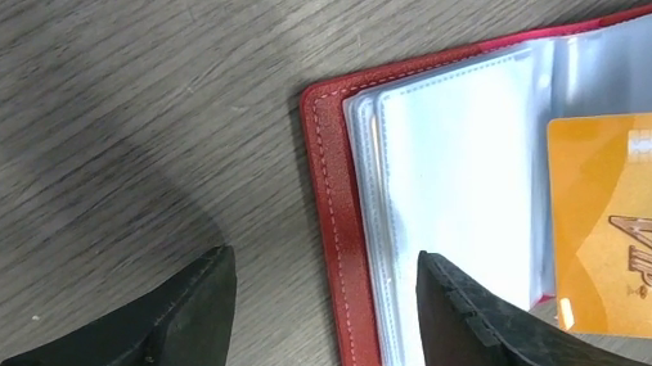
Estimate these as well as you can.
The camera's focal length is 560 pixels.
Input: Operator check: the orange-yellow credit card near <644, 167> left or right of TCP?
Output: right
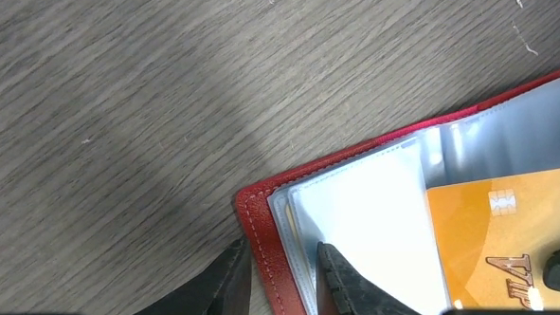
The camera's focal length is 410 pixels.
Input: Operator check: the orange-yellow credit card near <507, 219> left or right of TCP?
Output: right
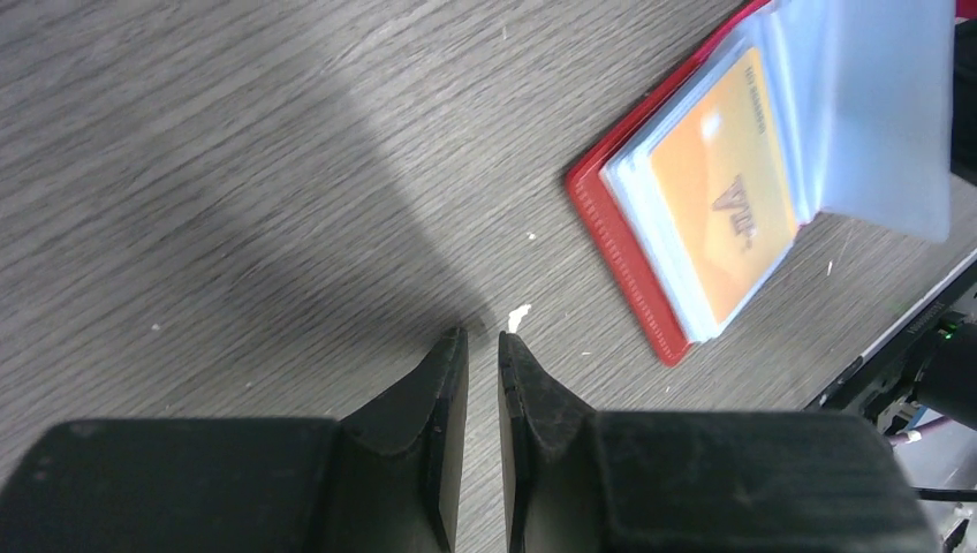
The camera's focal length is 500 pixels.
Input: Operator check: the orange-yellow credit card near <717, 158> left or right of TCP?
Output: right
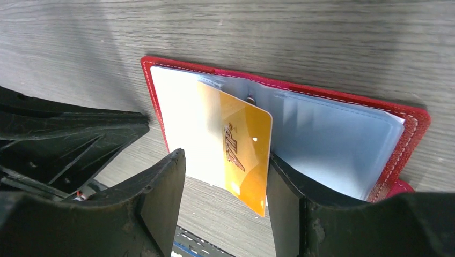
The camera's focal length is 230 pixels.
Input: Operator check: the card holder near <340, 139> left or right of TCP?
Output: right
